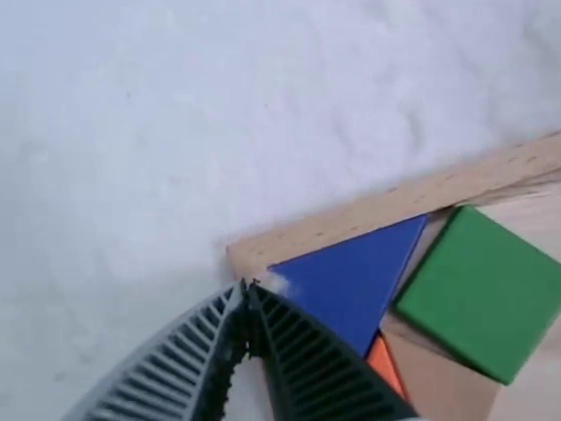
Depth reading at the surface at (59, 57)? 15.2 centimeters
Depth reading at the surface at (200, 339)? 10.2 centimeters
Depth reading at the surface at (75, 166)? 14.7 centimeters
Depth reading at the surface at (416, 13)? 14.4 centimeters
Depth reading at the surface at (299, 283)? 12.8 centimeters
